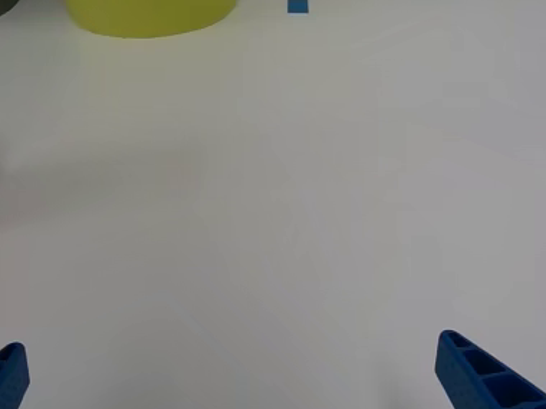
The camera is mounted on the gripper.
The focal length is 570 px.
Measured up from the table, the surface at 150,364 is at 0.000 meters.
